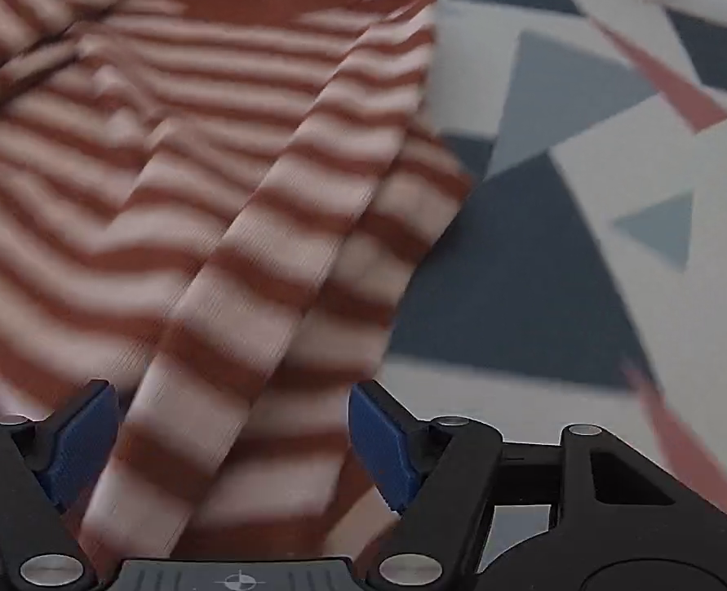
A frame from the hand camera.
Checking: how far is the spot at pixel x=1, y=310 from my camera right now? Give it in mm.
Around 210 mm.
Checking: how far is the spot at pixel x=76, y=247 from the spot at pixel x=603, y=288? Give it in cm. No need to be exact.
Somewhere around 24 cm.
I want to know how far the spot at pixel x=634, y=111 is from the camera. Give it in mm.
The camera is 351 mm from the spot at pixel x=634, y=111.
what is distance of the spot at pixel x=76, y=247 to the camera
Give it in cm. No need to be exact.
About 24 cm from the camera.
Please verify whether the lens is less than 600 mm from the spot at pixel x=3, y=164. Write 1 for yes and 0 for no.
1
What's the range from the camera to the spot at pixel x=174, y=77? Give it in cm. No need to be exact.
34 cm.
